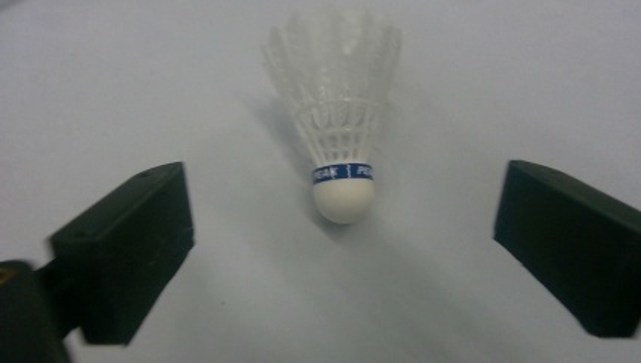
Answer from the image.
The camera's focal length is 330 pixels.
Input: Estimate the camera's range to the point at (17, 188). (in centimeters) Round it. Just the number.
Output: 16
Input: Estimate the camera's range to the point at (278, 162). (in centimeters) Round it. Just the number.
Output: 17
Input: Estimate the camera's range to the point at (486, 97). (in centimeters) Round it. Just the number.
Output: 18
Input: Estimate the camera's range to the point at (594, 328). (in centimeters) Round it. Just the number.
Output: 7
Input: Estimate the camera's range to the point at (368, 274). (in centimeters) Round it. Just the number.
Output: 14
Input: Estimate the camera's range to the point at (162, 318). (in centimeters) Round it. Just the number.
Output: 14
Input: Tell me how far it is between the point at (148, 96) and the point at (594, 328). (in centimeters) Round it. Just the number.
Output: 21
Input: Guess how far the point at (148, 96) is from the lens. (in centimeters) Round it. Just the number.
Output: 19
